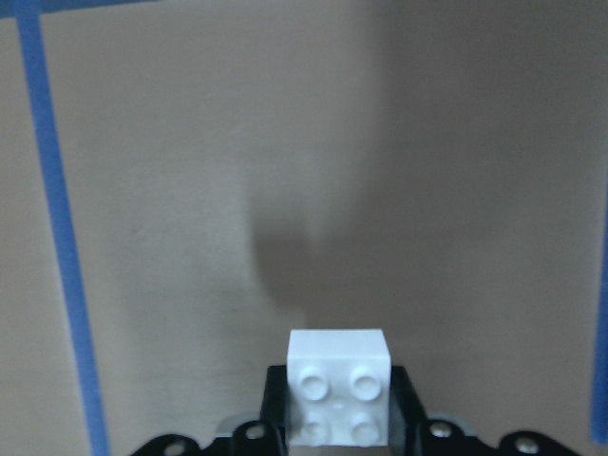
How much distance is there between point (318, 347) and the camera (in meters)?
0.15

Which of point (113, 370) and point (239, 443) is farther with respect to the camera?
point (113, 370)

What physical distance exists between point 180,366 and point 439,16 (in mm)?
191

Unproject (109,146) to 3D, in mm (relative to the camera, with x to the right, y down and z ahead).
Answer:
(-85, -36, 191)

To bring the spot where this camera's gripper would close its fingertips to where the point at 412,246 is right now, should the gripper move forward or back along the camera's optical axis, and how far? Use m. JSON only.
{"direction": "forward", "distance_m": 0.033}

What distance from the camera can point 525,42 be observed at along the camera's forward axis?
175 millimetres

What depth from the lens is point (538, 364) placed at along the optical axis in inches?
7.95

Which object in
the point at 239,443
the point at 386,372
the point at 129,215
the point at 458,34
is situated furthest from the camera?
the point at 129,215

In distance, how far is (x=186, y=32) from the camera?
0.18 meters

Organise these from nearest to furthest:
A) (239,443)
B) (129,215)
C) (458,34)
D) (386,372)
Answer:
(239,443), (386,372), (458,34), (129,215)

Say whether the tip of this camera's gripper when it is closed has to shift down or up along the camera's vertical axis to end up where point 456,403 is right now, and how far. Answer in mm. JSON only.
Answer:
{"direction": "down", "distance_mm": 24}

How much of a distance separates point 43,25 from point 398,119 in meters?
0.15

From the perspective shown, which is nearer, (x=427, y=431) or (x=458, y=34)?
(x=427, y=431)

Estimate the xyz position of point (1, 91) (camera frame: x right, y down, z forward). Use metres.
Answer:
(-0.131, -0.059, 0.188)

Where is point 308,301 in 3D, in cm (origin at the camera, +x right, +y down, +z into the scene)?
(0.1, 3.3, 20.1)

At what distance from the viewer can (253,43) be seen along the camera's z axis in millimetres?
180

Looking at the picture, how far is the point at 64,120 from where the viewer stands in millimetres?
190

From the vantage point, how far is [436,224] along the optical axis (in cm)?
19.1

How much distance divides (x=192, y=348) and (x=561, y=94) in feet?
0.64

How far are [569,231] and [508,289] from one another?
35 mm

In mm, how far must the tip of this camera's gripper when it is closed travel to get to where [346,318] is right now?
45

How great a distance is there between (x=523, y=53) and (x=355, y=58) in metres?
0.07

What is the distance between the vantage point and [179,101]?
0.19m

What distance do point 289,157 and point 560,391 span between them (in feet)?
0.54

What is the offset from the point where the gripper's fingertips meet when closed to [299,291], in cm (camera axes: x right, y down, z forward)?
(-1.5, -3.0, 4.0)

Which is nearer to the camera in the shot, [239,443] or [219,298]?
[239,443]

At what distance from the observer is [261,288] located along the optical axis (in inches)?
7.90
